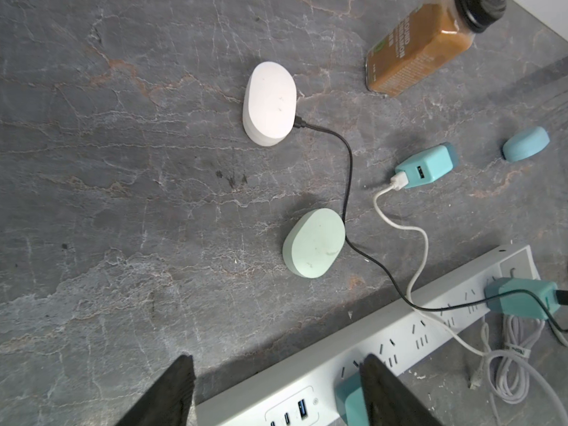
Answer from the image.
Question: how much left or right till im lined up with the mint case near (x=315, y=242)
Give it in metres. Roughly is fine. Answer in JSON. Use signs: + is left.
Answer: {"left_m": -0.03}

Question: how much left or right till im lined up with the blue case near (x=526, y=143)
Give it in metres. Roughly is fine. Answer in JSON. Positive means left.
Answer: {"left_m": -0.34}

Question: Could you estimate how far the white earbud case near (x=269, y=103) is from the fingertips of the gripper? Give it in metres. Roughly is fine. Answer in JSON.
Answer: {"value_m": 0.17}

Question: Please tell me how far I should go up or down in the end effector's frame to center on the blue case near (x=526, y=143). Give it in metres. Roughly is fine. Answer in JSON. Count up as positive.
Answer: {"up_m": 0.03}

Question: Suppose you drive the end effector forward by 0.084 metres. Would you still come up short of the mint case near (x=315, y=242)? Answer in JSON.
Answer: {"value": true}

